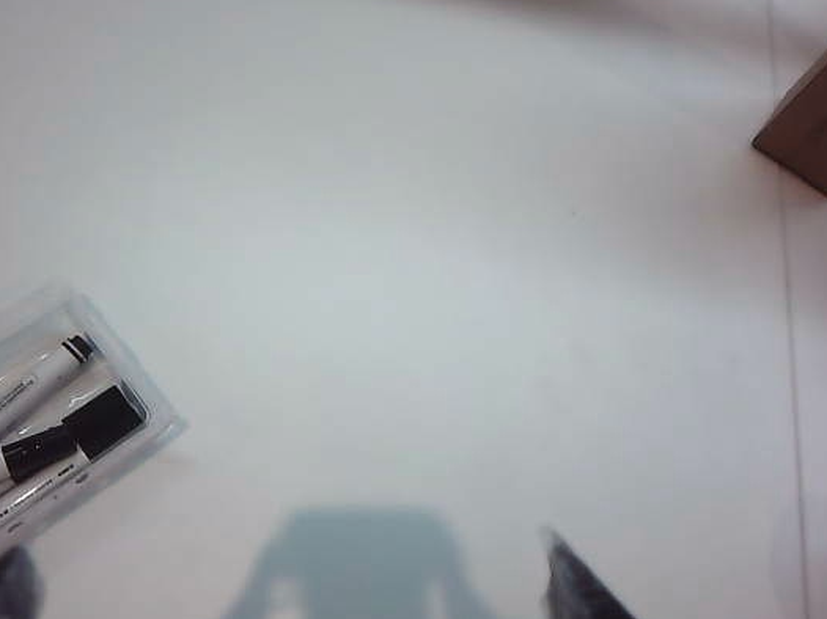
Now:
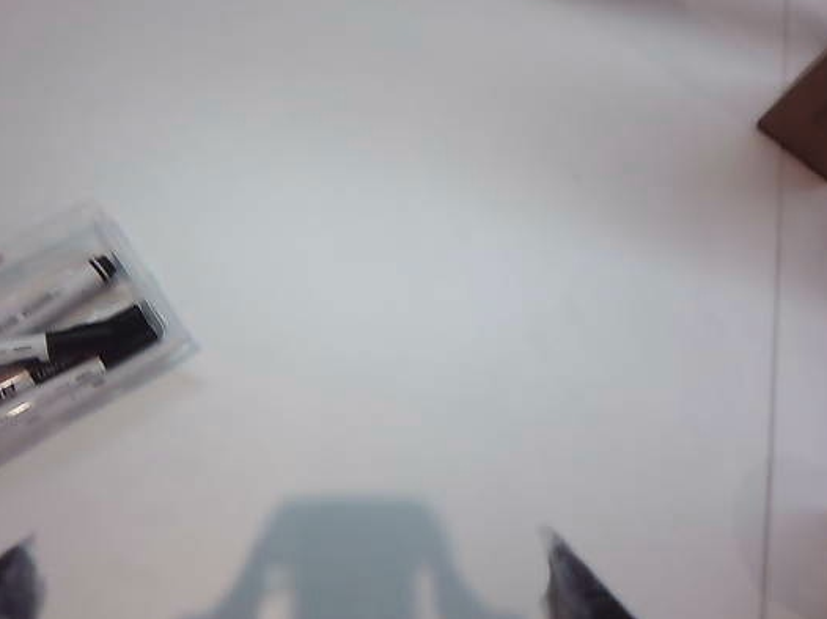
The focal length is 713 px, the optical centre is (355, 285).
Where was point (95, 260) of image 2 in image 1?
[67, 341]
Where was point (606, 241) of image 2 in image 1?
[608, 279]
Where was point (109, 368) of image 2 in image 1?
[93, 459]
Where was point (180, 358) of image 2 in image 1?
[167, 439]
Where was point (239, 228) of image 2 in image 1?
[224, 295]
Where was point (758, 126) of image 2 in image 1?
[754, 146]
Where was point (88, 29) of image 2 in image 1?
[54, 95]
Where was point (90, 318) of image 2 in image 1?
[68, 404]
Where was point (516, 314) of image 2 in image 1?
[521, 365]
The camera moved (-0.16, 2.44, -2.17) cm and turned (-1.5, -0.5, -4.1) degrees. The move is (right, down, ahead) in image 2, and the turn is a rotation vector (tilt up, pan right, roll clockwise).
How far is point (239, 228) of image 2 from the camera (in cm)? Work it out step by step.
Match in image 1: (224, 295)
Lens distortion: small
Corrected for the turn = (224, 295) rotated by (1.5, 0.5, 4.1) degrees = (231, 267)
Shift in y = 267 - 228 = 39 px
Pixels from centre = 267 - 285 = -18 px
Depth = (focal length * move down - pixels from centre * move ahead) / shift = (713 * 2.44 - (-18) * (-2.17)) / 39 = (1739.72 - 39.06) / 39 = 1700.66 / 39 = 43.6 cm
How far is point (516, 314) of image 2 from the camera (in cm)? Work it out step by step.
Match in image 1: (521, 365)
Lens distortion: small
Corrected for the turn = (521, 365) rotated by (1.5, 0.5, 4.1) degrees = (522, 358)
Shift in y = 358 - 314 = 44 px
Pixels from centre = 358 - 285 = 73 px
Depth = (focal length * move down - pixels from centre * move ahead) / shift = (713 * 2.44 - 73 * (-2.17)) / 44 = (1739.72 - (-158.41)) / 44 = 1898.13 / 44 = 43.1 cm
